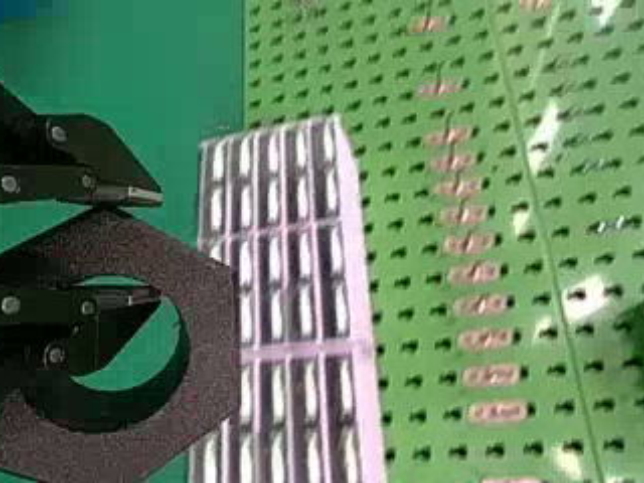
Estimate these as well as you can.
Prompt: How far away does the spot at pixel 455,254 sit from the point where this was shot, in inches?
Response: 26.7

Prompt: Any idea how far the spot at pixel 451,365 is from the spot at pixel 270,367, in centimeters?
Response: 27.0

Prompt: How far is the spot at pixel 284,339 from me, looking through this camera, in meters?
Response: 0.548

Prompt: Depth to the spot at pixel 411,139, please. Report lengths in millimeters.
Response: 760

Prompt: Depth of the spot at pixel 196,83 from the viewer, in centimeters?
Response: 69.8

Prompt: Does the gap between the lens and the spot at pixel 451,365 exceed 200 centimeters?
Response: No.

